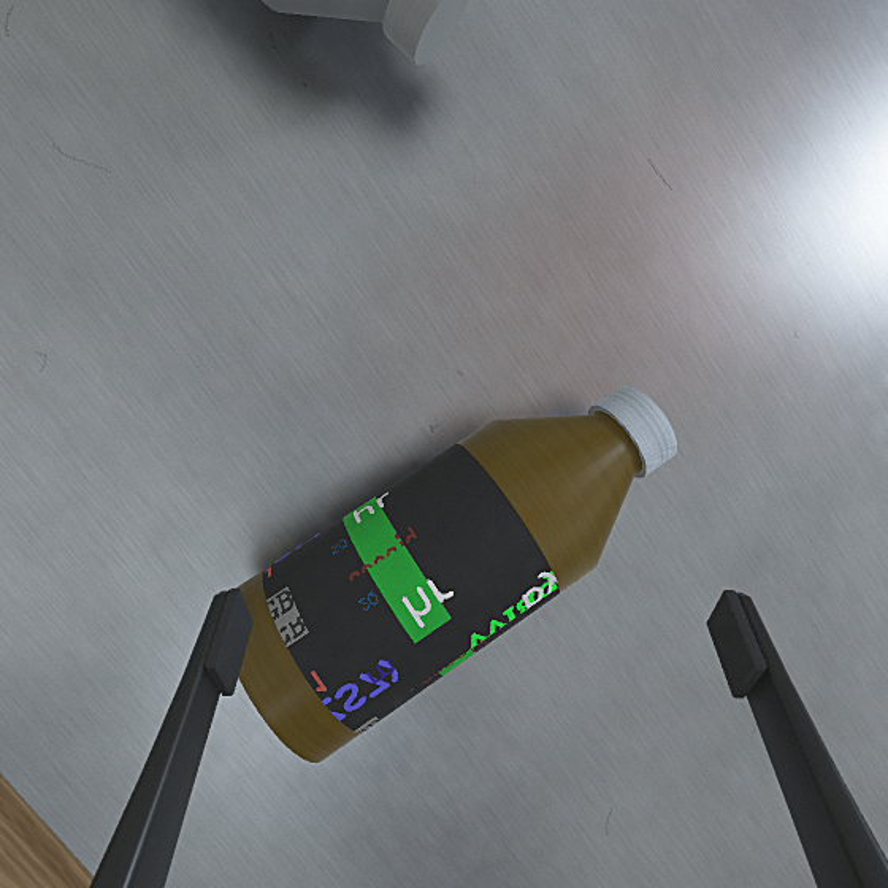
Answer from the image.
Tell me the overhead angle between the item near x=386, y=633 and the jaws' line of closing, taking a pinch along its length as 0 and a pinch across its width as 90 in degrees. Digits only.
33
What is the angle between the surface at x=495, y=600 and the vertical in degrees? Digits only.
68
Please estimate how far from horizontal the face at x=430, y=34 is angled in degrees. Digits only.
89
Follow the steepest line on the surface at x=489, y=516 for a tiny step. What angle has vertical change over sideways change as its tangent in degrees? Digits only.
21
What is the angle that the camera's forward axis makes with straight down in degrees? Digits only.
9
